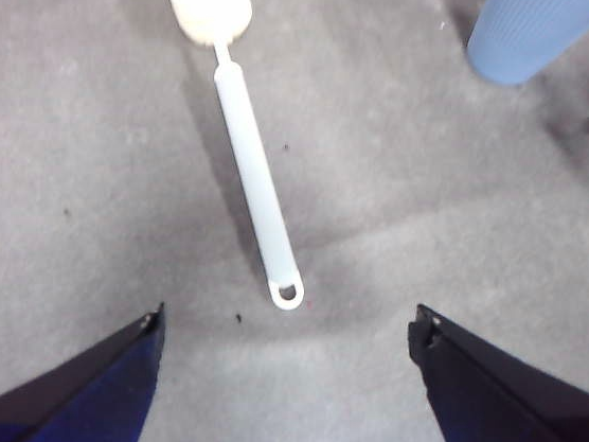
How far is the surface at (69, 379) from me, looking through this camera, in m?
The depth is 0.073 metres.

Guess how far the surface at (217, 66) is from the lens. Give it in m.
Maybe 0.351 metres.

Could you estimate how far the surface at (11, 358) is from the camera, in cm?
It's 25.9 centimetres away.

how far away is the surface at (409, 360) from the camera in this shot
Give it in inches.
It's about 3.9 inches away.

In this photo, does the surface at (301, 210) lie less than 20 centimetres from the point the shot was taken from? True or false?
false

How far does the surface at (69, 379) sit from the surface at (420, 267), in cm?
About 26.2 centimetres apart.

